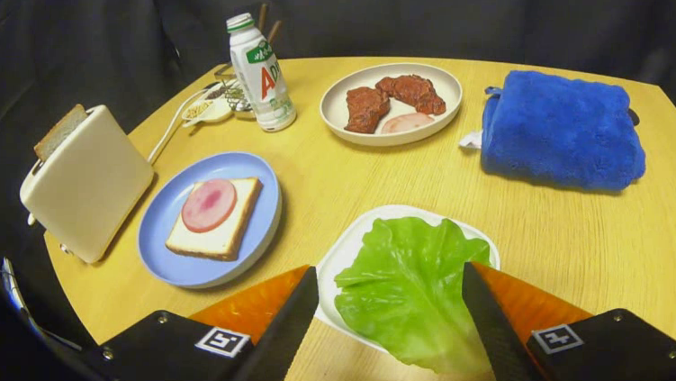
As for the blue plate at pixel (183,250) and the drink bottle at pixel (261,73), the farther away is the drink bottle.
When the folded blue towel at pixel (561,129) and the round wooden table at pixel (615,241) are compared by camera distance, the farther is the folded blue towel.
The distance between the lens and the white tray at pixel (345,255) is 25 centimeters.
Taking depth into account, the white tray at pixel (345,255) and the leafy greens at pixel (410,286) are 8 centimeters apart.
Between the spot at pixel (195,260) and the leafy greens at pixel (410,286), the one closer to the camera is the leafy greens at pixel (410,286).
The distance between the lens and the spot at pixel (595,260) is 17 centimeters.
